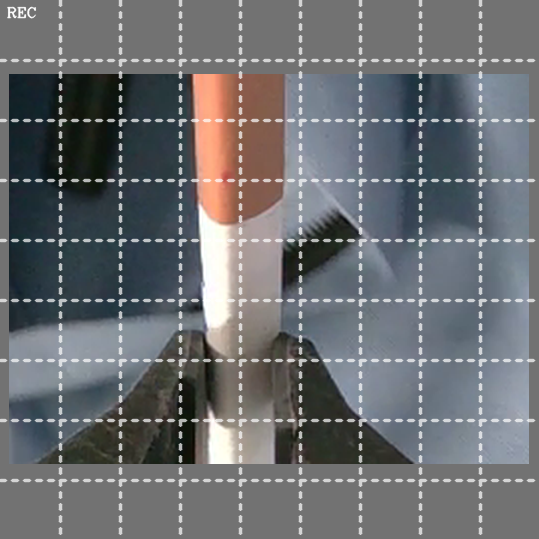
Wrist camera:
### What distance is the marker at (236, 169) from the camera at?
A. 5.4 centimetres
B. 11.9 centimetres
B

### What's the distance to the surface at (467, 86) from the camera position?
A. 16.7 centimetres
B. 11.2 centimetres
A

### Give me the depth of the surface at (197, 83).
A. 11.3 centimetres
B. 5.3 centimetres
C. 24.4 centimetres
A

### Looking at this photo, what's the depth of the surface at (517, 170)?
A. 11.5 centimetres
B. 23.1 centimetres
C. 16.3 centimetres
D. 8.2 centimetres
C

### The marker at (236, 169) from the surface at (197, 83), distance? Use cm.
1.3 centimetres.

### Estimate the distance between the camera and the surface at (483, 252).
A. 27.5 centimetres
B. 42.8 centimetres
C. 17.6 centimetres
C

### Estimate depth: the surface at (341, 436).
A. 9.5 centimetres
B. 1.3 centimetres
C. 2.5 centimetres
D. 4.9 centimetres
A

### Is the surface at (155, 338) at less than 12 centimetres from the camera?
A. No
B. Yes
A

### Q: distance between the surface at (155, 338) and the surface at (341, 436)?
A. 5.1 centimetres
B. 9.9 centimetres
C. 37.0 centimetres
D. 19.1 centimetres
B

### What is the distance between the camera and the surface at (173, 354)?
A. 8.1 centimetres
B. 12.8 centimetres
B

